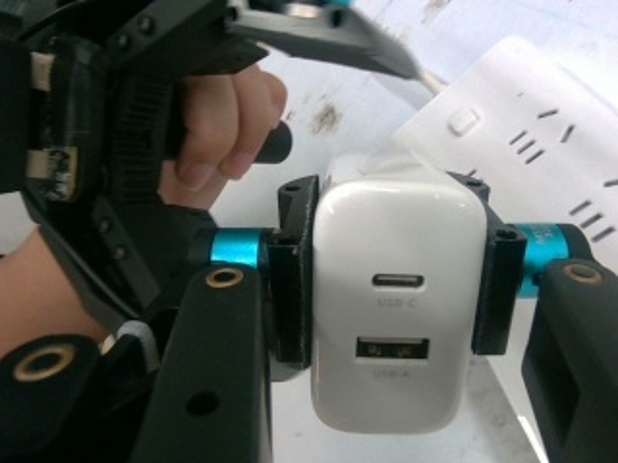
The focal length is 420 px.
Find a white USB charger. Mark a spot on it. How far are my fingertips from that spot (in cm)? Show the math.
Where the fingertips would meet: at (378, 255), depth ≈ 11.2 cm
White USB charger: at (400, 220), depth ≈ 8.2 cm
Ahead = object depth − fingertip depth = 8.2 − 11.2 = -3.0 cm
Right of the fingertips ≈ 0.2 cm
Down from the fingertips ≈ -0.9 cm
Straight-line distance = √(ahead² + right² + down²) = √((-3.0)² + 0.2² + (-0.9)²) = 3.1 cm
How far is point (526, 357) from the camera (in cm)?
8.1
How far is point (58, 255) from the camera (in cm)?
13.5
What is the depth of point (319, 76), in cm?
35.5
